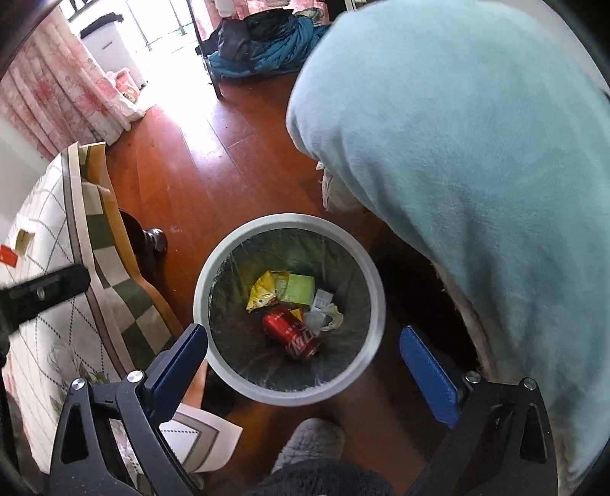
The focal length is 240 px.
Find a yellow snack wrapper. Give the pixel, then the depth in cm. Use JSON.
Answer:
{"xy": [265, 292], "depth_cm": 40.2}

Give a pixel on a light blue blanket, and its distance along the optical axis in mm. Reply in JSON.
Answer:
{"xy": [476, 152], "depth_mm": 59}

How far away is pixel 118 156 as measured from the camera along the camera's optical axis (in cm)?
81.1

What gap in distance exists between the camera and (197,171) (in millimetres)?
696

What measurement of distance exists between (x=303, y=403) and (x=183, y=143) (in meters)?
0.938

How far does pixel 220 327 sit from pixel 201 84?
1272 mm

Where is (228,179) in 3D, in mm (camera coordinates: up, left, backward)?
(244, 228, -670)

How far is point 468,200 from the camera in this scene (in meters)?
0.067

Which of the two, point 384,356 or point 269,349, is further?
point 384,356

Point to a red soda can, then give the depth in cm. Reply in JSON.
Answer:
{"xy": [291, 331], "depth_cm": 40.6}

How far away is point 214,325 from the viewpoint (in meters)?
0.298

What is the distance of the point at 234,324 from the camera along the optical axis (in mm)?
348

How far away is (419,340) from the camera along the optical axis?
9.0 centimetres

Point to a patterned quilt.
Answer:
(45, 343)

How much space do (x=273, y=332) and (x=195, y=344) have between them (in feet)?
1.083

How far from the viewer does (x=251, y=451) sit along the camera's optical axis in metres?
0.429

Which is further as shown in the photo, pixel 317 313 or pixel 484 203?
pixel 317 313

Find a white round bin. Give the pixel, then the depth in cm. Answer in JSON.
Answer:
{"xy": [375, 293], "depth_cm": 27.5}

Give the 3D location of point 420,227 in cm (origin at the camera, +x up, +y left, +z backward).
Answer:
(1.3, -5.0, -9.1)

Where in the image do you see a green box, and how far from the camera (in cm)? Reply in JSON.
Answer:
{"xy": [301, 290], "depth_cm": 44.5}

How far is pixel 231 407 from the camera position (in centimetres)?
47.6

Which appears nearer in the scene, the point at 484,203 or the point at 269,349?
the point at 484,203

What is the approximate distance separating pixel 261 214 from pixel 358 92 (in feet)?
1.793
